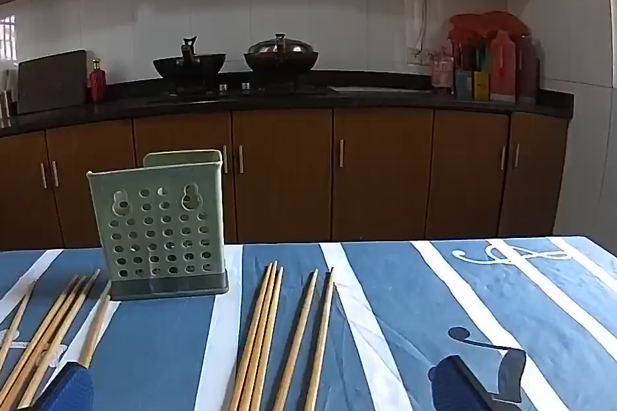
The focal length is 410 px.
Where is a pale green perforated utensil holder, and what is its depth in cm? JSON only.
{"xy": [159, 214], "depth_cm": 39.1}
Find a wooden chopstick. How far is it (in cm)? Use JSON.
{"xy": [306, 304], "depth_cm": 40.2}
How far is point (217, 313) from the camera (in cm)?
40.0
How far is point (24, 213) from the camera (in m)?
1.558
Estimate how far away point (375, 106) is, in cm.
144.4
